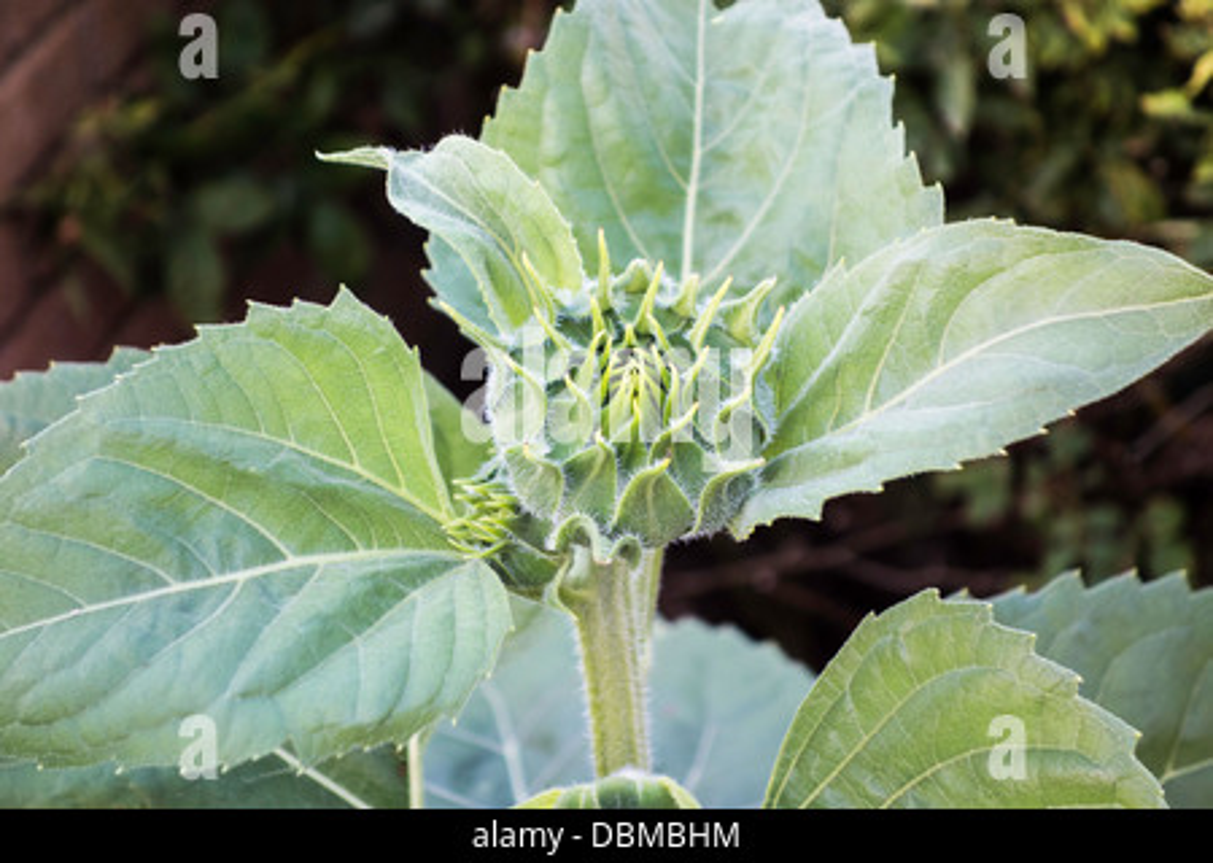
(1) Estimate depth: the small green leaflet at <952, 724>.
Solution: 43.7 cm
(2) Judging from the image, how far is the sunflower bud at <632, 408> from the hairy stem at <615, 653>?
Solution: 6.7 cm
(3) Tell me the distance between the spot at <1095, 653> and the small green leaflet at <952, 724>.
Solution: 9.3 cm
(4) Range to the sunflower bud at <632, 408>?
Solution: 43.5 cm
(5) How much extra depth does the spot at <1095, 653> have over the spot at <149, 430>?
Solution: 7.9 cm
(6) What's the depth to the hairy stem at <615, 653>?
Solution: 47.3 cm
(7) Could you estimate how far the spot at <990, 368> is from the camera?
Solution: 41.9 cm
